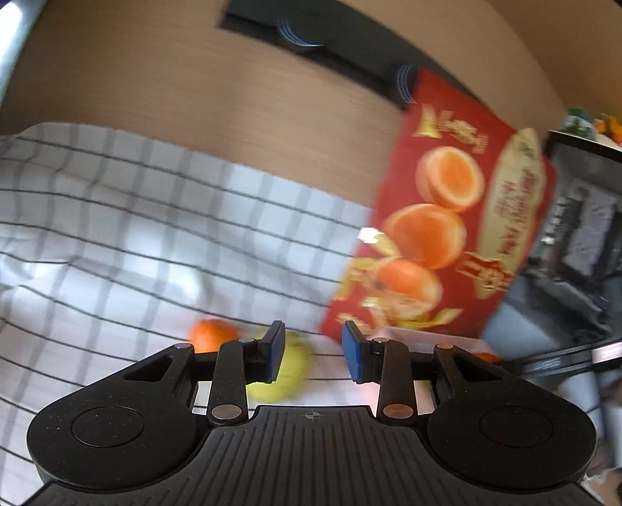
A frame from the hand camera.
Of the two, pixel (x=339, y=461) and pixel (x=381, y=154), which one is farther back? pixel (x=381, y=154)
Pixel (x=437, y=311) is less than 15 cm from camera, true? No
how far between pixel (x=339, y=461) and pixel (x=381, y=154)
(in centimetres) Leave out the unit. 35.7
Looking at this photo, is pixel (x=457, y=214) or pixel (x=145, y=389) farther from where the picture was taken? pixel (x=457, y=214)
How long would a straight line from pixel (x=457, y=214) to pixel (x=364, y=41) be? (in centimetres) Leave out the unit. 22.5
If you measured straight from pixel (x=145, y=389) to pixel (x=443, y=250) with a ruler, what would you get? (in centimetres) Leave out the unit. 31.1
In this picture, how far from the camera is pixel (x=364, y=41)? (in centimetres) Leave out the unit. 26.1
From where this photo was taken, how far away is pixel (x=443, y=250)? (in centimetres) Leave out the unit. 30.3
